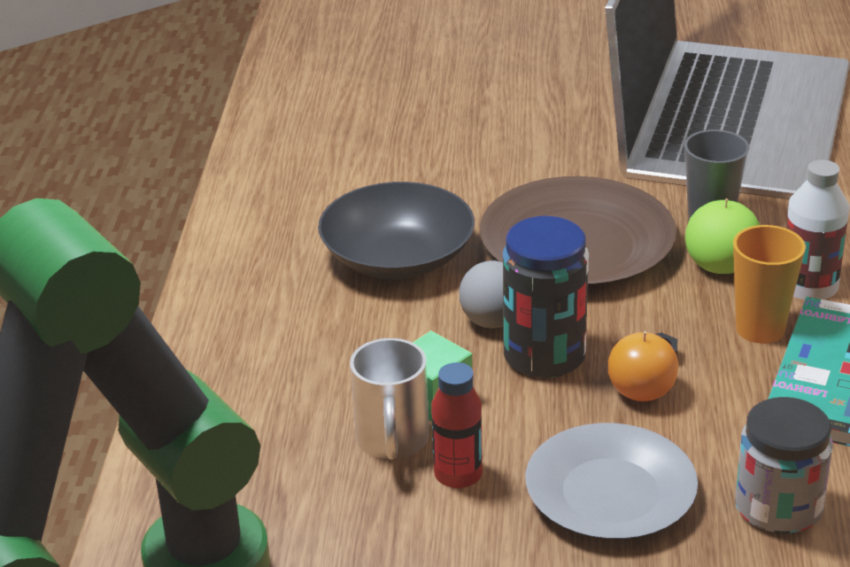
[request] How much more depth does the bowl near (x=396, y=229) have than the bottle near (x=457, y=428)? Give it in m. Use a full sentence.
[reply] The depth gap between the bottle near (x=457, y=428) and the farther bowl near (x=396, y=229) is 0.37 meters.
[request] Could you estimate how much farther the surface at (x=86, y=383) is from the camera than the plate near (x=611, y=480)? Give it in m. Use a full sentence.
[reply] From the camera, the surface at (x=86, y=383) is more distant than the plate near (x=611, y=480) by 1.53 meters.
[request] From this vantage point, how far off is the ball near (x=483, y=294)? Give it in m. Use a full sentence.
[reply] The estimated depth of the ball near (x=483, y=294) from the camera is 1.64 meters.
[request] Which is further into the scene, the surface at (x=212, y=551) or the surface at (x=268, y=127)? Use a full sentence.
[reply] Between the surface at (x=212, y=551) and the surface at (x=268, y=127), the more distant from the lens is the surface at (x=268, y=127).
[request] Which of the two, the surface at (x=575, y=303) or the surface at (x=651, y=85), is further from the camera? Use a full sentence.
[reply] Depth comparison of the surface at (x=575, y=303) and the surface at (x=651, y=85): the farther is the surface at (x=651, y=85).
[request] Tell me how far into the scene the surface at (x=645, y=209) sits, measured from the camera. Give it in m. Use a full sentence.
[reply] From the lens, the surface at (x=645, y=209) is about 1.81 meters away.
